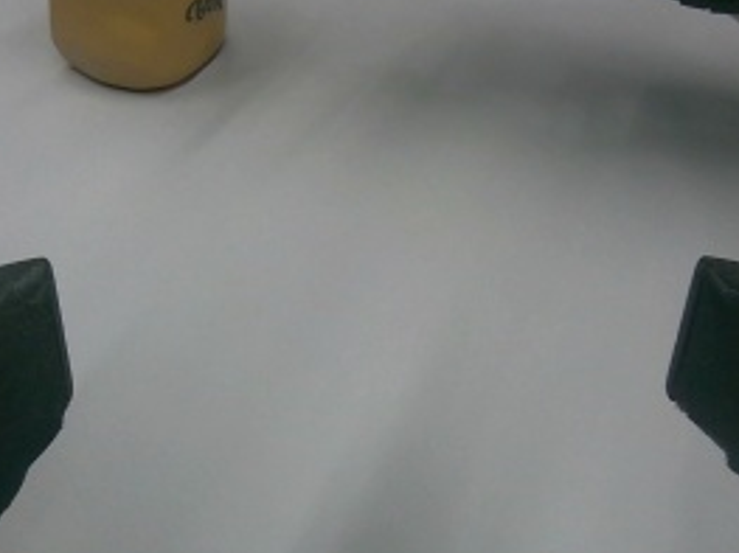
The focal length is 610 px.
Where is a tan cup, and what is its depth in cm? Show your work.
Pixel: (139, 15)
Opposite edges: (51, 28), (223, 28)
Size in pixels = 223 - 51 = 172 px
Actual size ≈ 7.4 cm
Distance = focal length * actual size / size in pixels = 610 * 7.4 / 172 = 26.2 cm
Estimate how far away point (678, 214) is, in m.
0.264
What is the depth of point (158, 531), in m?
0.154
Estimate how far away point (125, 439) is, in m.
0.169
